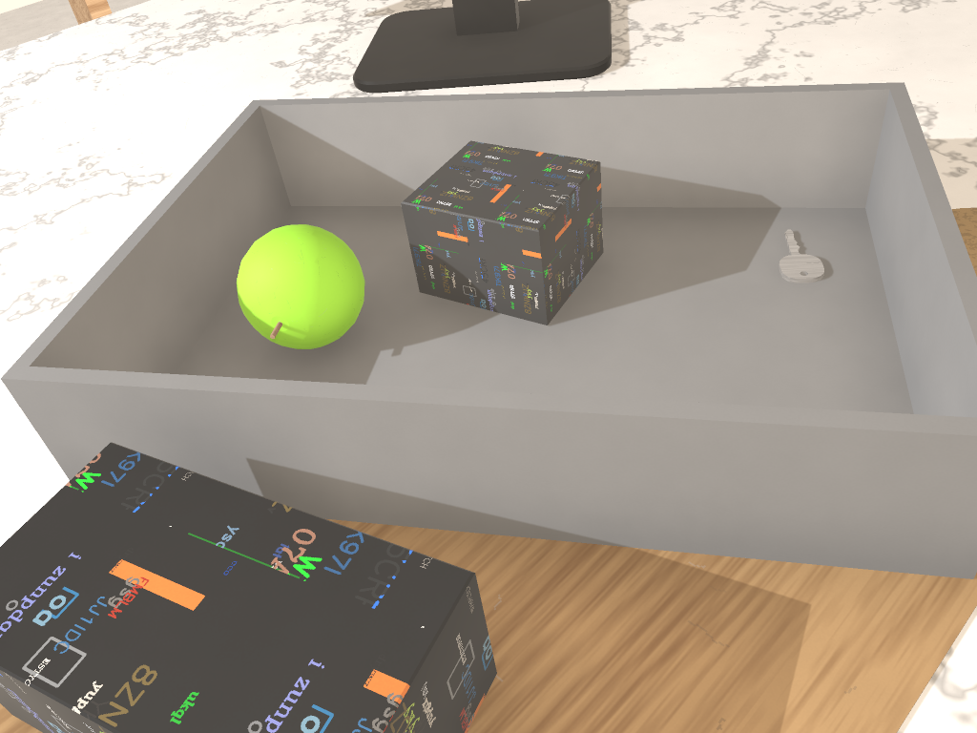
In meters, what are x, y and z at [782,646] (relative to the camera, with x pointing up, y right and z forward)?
(-0.099, 0.104, 0.298)

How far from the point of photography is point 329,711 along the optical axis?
0.232 m

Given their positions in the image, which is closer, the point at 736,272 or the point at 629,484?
the point at 629,484

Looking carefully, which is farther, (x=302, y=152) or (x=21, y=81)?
(x=21, y=81)

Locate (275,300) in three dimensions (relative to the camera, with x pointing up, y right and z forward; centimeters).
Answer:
(3.2, -10.4, 41.0)

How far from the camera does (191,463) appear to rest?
35.8cm

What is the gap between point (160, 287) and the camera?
17.08 inches

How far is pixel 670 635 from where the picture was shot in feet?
1.005

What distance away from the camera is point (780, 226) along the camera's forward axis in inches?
19.12

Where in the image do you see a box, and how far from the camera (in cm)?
(507, 229), 41.3 cm

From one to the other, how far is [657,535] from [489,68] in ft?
1.590

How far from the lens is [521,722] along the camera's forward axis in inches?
11.36

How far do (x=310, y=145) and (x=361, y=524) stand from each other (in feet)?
0.913

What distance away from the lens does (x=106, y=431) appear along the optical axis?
0.355m

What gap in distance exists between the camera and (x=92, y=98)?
77.4 cm

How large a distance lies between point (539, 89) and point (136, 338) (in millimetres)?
396

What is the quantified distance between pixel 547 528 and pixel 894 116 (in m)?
0.281

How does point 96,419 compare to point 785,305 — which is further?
point 785,305
